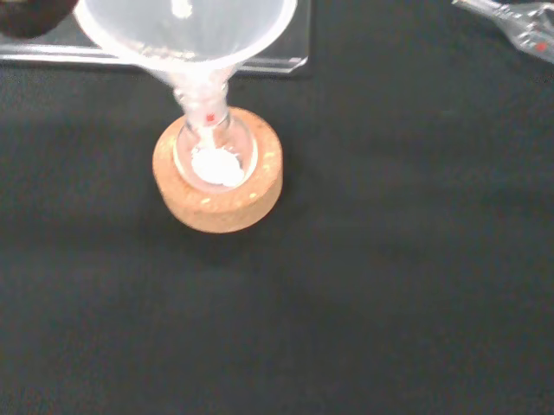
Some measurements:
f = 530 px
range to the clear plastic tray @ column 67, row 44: 41 centimeters.
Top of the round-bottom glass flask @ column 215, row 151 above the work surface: 10 centimeters.
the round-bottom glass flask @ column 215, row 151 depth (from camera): 30 centimeters.
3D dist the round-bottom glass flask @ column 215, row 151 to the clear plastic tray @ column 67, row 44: 19 centimeters.
